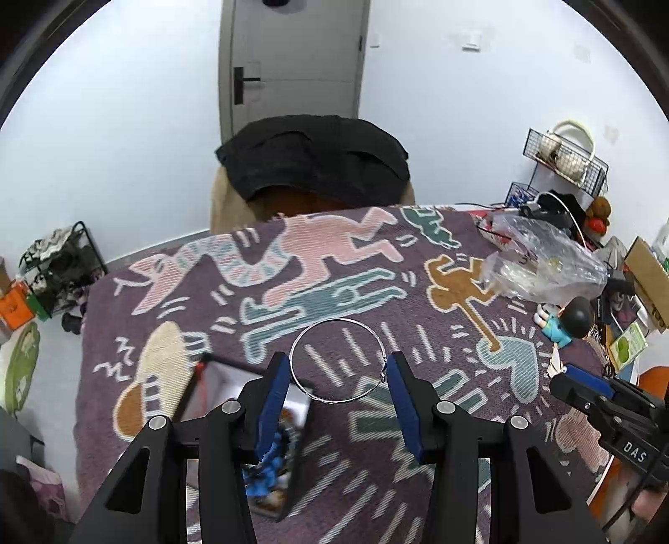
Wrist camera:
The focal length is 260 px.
Point (248, 296) sits 32.6 cm from the camera.
Measured from the camera, the closer of point (402, 111) and point (387, 216) is point (387, 216).
Comparing how far point (256, 265) and point (411, 136) are from the camera, the farther is point (411, 136).
In this image, the depth of point (300, 113) is roughly 128.6 cm.
From the viewpoint of this photo, point (344, 509) is 16.1 cm away.
The Euclidean distance from point (344, 509) to point (402, 111) measures 149.9 cm.
